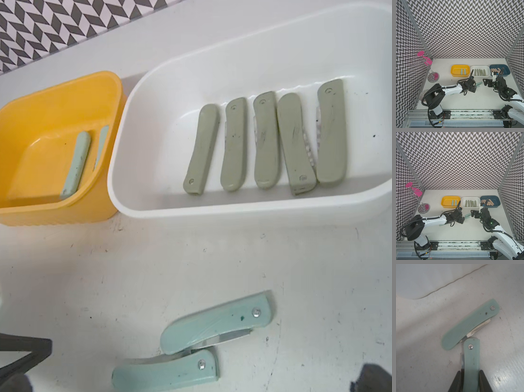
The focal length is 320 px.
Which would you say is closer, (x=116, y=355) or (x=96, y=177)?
(x=116, y=355)

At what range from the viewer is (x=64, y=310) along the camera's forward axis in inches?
12.44

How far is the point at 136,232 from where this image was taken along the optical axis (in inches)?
12.83

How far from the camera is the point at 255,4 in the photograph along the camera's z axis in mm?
413

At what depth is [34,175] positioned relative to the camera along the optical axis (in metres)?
0.447

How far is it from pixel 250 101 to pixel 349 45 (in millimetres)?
96

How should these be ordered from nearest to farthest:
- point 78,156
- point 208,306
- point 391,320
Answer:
1. point 391,320
2. point 208,306
3. point 78,156

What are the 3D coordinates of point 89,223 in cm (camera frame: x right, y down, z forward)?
(-12.3, 3.0, 35.5)

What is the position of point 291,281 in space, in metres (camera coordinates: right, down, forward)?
(0.073, 0.062, 0.253)

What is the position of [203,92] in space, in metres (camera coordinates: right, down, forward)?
(0.007, -0.104, 0.345)

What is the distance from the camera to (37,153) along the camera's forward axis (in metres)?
0.471

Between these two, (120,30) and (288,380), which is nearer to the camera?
(288,380)

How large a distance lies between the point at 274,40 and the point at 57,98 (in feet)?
0.900

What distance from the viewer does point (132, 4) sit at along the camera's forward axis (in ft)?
1.718

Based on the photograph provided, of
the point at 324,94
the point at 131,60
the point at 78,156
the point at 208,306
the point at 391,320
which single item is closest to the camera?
the point at 391,320

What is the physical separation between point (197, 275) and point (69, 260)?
0.156 meters

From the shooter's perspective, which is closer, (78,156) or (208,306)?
(208,306)

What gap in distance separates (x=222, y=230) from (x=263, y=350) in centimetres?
9.6

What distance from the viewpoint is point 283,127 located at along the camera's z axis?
0.996ft

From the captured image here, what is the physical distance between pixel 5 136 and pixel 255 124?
1.242 ft

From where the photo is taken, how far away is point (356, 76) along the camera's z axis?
303mm

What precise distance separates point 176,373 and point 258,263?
0.105 meters

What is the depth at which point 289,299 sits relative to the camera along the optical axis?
247mm
